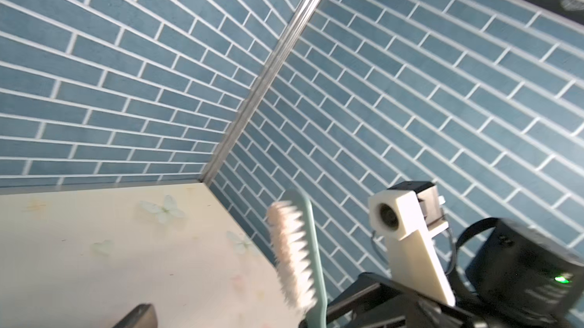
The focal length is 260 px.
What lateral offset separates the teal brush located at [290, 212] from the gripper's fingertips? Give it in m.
right by 0.005 meters
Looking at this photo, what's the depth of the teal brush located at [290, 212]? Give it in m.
0.150 meters
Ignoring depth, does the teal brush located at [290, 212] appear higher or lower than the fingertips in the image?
higher
